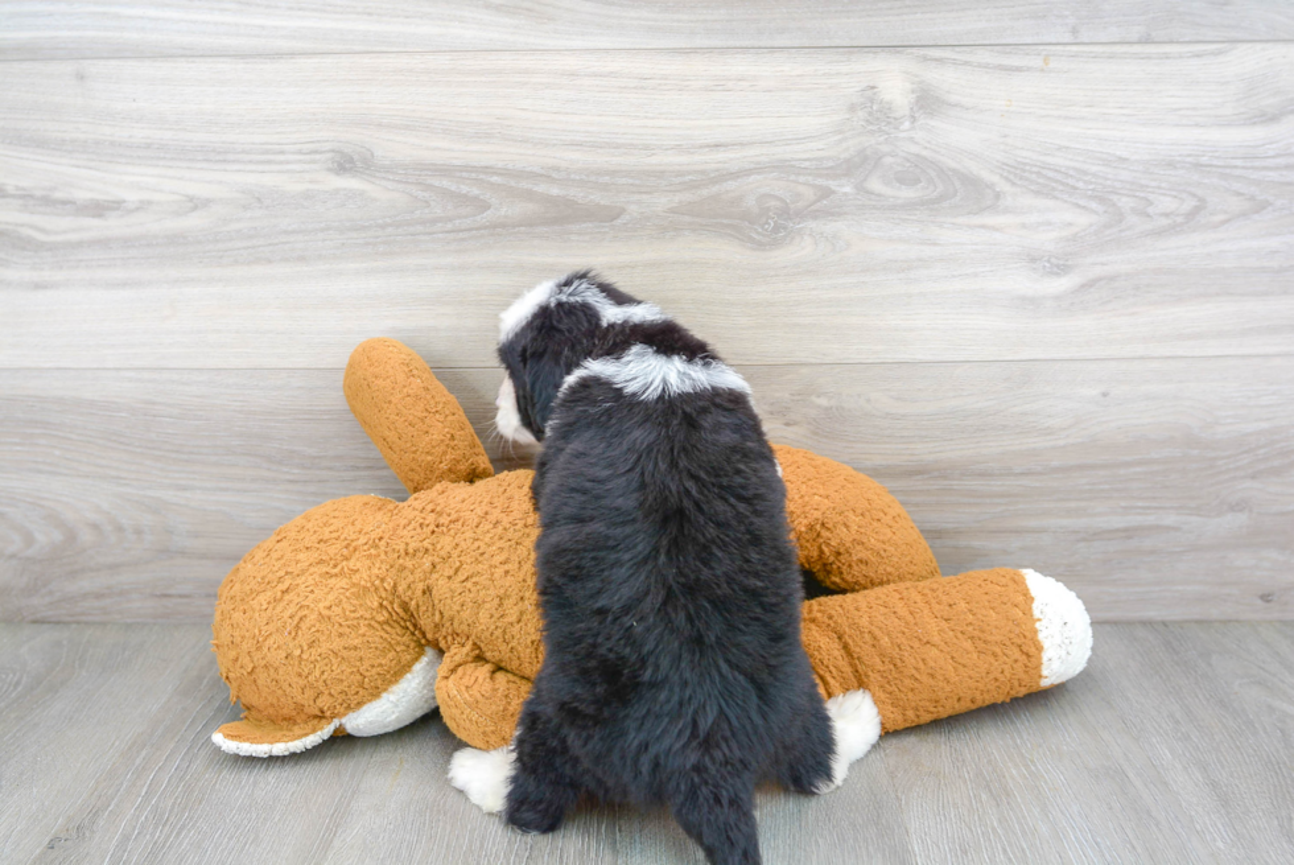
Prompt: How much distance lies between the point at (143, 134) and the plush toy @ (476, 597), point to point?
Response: roughly 386 millimetres

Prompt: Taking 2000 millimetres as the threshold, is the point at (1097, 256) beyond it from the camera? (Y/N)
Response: N

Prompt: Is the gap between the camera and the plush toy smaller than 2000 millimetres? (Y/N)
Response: Y

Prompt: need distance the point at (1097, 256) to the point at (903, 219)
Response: roughly 133 millimetres

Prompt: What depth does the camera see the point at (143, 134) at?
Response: roughly 770 millimetres

